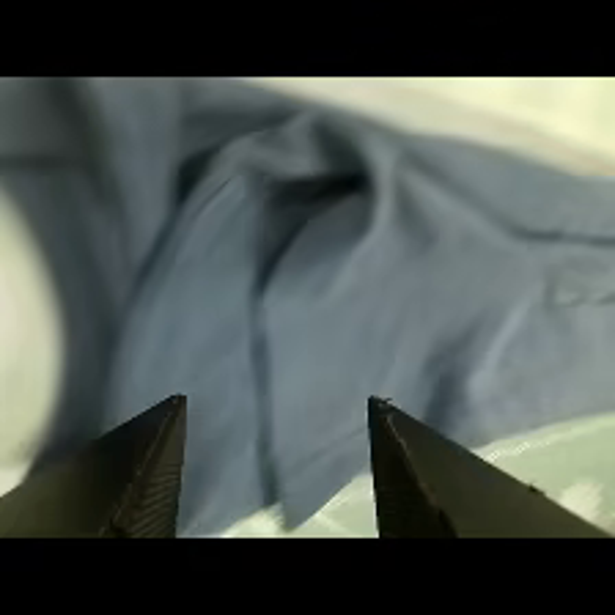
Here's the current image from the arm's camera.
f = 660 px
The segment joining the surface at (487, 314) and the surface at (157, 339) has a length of 0.192 meters.
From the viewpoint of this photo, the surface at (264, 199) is 0.242 meters away.
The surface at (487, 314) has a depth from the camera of 0.352 meters.
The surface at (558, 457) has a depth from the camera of 0.479 meters.
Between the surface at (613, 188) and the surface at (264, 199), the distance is 0.243 meters.
